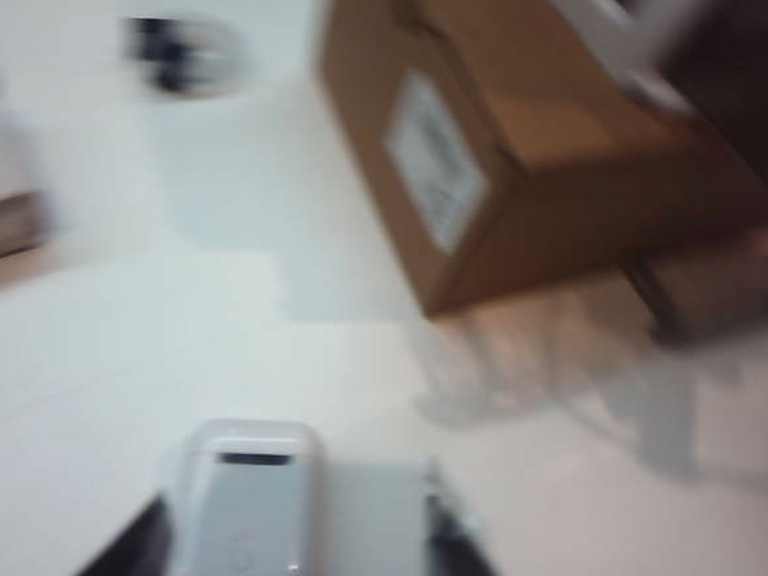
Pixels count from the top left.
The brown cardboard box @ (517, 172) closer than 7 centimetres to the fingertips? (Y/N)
N.

